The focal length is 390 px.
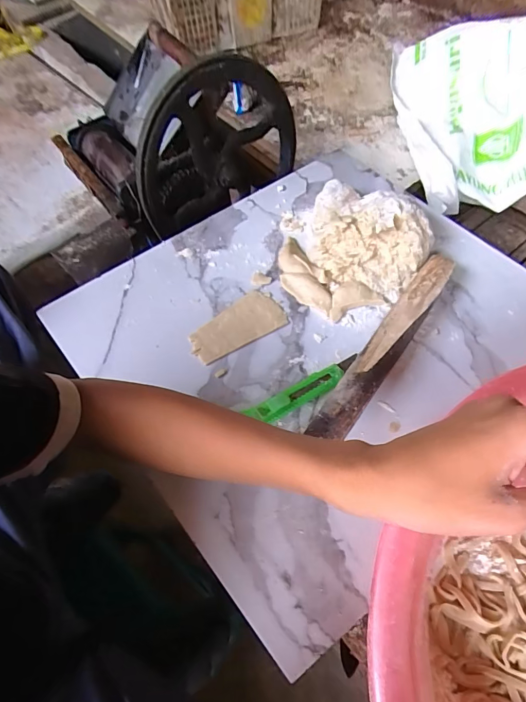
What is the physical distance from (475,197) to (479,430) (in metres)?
0.828

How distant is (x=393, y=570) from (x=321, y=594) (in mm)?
113

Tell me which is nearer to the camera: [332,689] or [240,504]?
[240,504]

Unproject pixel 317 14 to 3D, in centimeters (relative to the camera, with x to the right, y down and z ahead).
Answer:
(16.6, -88.7, 130.8)

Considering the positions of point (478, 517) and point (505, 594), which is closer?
point (478, 517)

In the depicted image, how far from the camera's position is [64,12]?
58.13 inches

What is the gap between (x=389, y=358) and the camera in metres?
0.387

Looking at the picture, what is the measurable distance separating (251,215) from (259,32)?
0.907 meters

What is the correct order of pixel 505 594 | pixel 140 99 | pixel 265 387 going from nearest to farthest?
pixel 505 594, pixel 265 387, pixel 140 99

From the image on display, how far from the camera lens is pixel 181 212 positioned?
0.643 meters

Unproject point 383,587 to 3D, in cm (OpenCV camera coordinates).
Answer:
(7.1, 13.9, 20.0)

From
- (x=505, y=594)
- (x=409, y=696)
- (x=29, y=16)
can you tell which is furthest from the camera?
(x=29, y=16)

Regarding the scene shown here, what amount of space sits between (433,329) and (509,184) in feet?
1.905

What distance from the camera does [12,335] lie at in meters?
0.500

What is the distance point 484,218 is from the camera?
109.8 centimetres

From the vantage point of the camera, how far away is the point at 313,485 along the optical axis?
0.723 feet

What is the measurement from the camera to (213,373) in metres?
0.432

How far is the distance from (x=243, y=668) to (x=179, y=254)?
3.493 feet

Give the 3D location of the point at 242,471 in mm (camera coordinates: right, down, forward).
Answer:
(-13, 84, 256)

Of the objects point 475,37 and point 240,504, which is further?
point 475,37

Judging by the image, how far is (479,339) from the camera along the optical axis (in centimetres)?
42.6

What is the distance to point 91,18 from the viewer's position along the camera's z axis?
1426 mm

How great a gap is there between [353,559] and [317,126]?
1.063 meters
